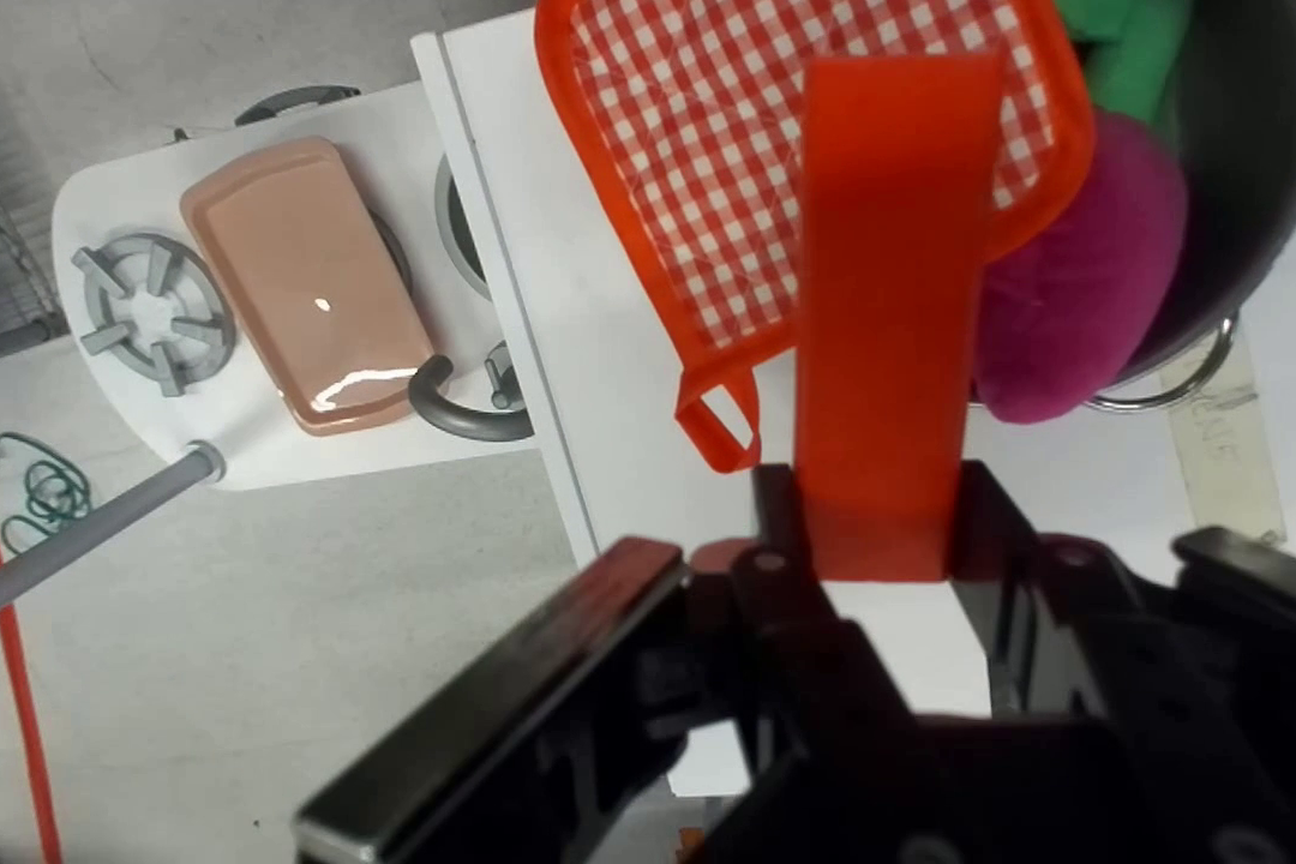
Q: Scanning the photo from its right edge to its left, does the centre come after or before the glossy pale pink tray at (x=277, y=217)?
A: before
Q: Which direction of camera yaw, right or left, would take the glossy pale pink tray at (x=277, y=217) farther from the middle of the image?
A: right
